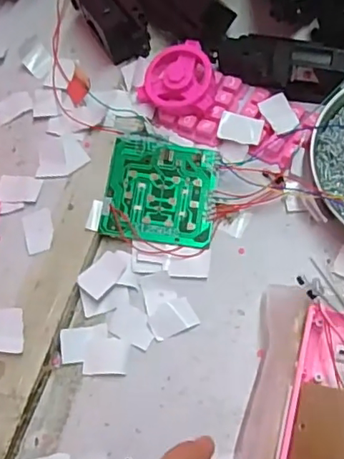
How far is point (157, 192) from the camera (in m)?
0.359
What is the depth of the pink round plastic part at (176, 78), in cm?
38.9
